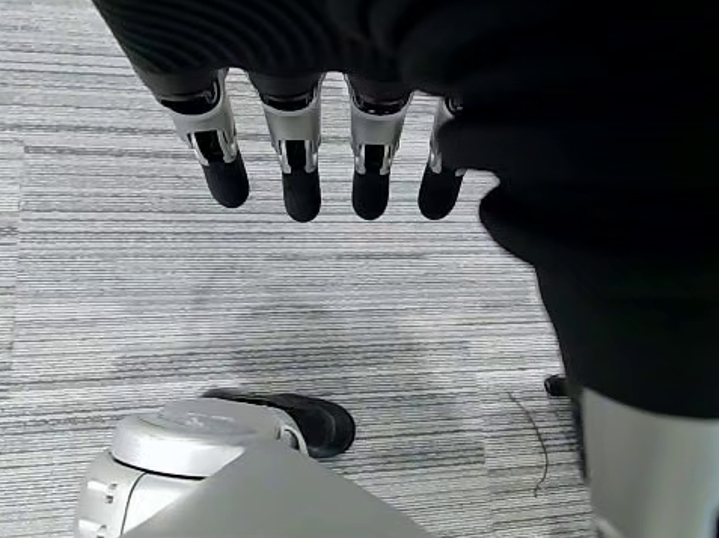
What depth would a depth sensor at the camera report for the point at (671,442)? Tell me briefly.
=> Depth: 6.8 centimeters.
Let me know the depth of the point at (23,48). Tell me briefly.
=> Roughly 58.0 centimeters from the viewpoint.
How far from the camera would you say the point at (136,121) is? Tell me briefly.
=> The depth is 58.7 centimeters.
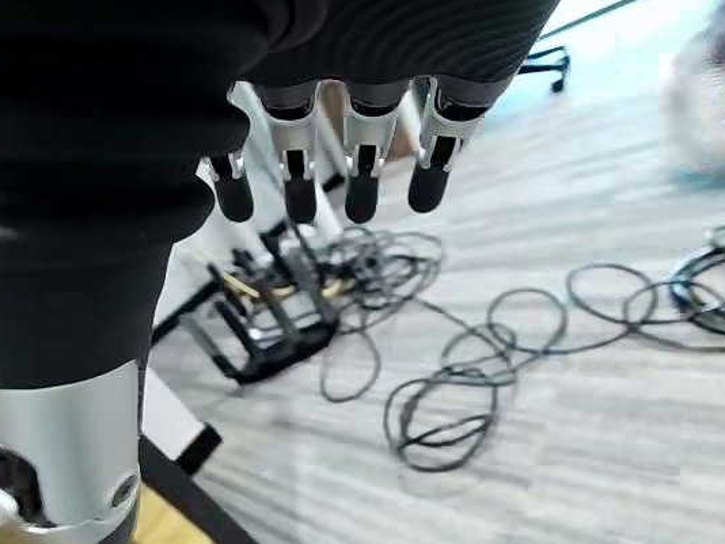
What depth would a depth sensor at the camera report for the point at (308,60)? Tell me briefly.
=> Depth: 7.7 centimeters.
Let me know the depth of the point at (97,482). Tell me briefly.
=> Roughly 6.4 centimeters from the viewpoint.
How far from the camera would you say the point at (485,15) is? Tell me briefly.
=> The depth is 7.1 centimeters.
